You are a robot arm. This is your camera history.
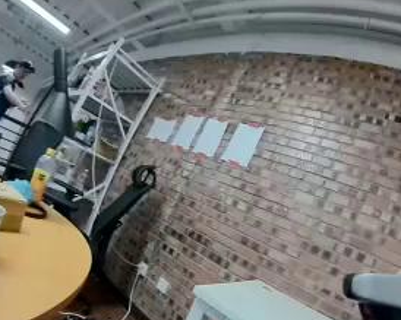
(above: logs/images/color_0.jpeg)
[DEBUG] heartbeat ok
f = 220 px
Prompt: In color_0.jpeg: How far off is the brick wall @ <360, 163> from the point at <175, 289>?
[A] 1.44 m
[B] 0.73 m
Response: [A]

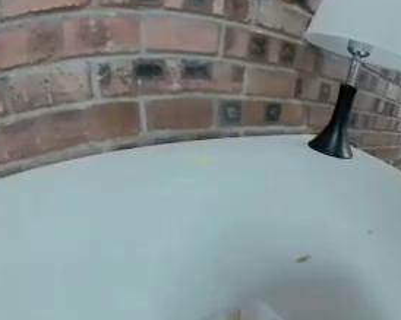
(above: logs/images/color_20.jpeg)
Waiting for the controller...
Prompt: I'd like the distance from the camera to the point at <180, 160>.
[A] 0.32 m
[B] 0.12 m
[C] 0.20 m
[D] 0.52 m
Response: [A]

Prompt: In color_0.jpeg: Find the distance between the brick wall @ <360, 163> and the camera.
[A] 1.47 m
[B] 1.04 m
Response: [B]

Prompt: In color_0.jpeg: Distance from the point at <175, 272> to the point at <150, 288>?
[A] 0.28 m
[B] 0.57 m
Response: [A]

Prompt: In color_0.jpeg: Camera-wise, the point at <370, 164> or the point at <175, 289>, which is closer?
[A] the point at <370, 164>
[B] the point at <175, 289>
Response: [A]

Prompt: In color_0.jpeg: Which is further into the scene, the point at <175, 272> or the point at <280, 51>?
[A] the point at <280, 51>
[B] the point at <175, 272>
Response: [A]

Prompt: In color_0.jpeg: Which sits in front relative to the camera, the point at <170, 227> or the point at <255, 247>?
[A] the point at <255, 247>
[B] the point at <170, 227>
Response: [A]

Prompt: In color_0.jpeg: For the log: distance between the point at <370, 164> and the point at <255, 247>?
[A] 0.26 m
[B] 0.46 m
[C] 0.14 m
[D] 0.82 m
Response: [D]

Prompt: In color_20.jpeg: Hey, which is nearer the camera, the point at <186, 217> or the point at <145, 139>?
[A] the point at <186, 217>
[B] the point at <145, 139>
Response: [A]

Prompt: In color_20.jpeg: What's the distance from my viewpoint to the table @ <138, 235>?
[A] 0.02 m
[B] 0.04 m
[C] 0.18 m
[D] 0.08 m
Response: [C]

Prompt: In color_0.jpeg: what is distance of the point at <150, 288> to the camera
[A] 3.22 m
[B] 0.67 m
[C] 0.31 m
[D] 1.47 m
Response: [D]

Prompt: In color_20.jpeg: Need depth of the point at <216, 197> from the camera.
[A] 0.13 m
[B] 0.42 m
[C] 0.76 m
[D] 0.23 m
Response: [D]

